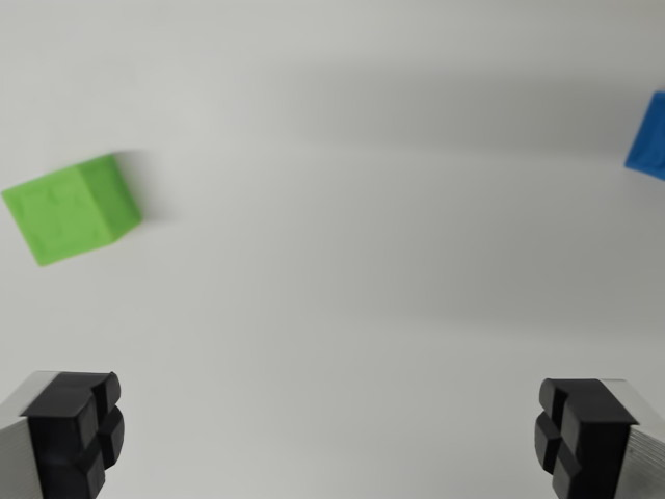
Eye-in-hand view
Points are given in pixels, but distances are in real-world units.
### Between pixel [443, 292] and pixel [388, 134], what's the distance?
Around 12.8 centimeters.

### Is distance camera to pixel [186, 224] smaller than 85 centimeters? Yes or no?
Yes.

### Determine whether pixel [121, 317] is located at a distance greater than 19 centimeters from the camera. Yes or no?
Yes.

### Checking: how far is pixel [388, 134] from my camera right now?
Around 37.3 centimeters.

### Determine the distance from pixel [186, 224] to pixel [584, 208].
Around 29.4 centimeters.

